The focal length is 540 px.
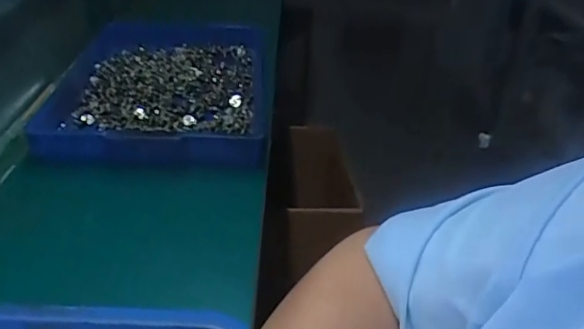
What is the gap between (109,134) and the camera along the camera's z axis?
24.60 inches

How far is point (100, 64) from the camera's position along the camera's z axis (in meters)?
0.86

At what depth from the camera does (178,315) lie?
1.332 ft

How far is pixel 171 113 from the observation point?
748 mm

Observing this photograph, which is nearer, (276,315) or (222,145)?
(276,315)

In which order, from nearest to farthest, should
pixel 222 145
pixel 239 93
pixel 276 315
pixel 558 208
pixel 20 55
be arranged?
pixel 558 208
pixel 276 315
pixel 222 145
pixel 239 93
pixel 20 55

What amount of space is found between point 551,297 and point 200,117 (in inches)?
23.25

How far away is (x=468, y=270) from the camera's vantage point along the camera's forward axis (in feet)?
0.94

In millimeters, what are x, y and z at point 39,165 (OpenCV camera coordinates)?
(-303, 1, 632)

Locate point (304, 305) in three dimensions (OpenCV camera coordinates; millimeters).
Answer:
(8, 90, 341)

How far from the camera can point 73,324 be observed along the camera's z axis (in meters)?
0.40

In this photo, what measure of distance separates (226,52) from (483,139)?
3.710 ft

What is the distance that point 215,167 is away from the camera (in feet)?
2.13

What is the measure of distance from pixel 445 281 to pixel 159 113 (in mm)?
535

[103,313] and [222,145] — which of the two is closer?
[103,313]

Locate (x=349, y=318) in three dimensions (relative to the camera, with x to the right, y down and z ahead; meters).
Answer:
(0.036, 0.096, 0.336)

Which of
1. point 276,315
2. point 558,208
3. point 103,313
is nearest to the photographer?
point 558,208

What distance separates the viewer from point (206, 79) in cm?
84.8

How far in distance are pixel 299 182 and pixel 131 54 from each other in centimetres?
75.1

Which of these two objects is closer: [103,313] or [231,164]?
[103,313]

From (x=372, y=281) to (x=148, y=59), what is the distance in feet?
2.23

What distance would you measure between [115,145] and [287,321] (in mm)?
377

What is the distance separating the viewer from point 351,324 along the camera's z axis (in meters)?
0.34
